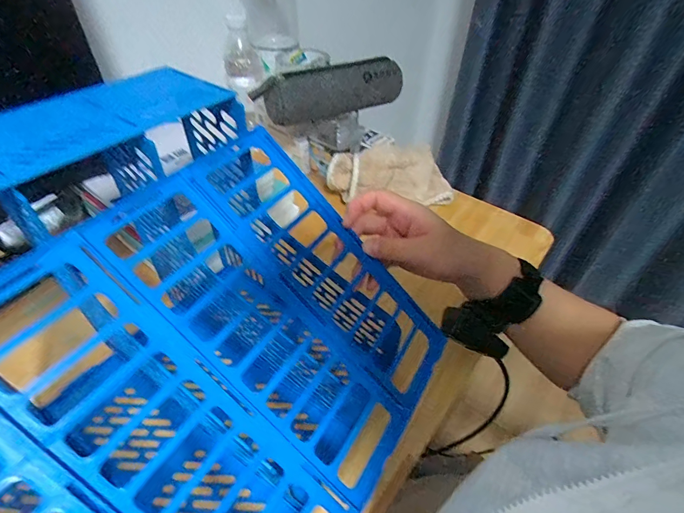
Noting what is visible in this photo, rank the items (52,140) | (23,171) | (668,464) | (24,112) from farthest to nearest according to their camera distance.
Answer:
(24,112), (52,140), (23,171), (668,464)

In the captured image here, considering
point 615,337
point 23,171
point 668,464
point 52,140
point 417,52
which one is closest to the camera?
point 668,464

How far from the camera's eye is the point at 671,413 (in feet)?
0.668

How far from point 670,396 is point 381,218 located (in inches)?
8.81

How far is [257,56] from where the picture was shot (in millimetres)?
641

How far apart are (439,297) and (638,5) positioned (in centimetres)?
30.5

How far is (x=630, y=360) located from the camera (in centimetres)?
29.6

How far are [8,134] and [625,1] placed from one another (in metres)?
0.460

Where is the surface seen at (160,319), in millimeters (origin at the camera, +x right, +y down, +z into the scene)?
(-109, 38, 228)

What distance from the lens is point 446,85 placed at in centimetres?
146.8

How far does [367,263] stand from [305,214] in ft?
0.226

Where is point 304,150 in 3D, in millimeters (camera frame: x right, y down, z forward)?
(-62, -177, 632)

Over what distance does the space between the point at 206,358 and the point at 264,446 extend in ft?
0.217

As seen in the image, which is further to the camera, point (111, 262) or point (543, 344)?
point (543, 344)

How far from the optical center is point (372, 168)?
22.50 inches

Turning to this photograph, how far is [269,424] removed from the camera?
24.3 centimetres

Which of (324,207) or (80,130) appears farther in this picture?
(324,207)

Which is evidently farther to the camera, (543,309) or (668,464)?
(543,309)

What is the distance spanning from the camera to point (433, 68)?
1.422 m

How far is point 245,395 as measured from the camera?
0.241m

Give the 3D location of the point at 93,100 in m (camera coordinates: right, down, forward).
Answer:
(-0.185, -0.116, 0.281)

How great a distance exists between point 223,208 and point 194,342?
0.324 feet

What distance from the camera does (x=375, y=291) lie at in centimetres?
33.6
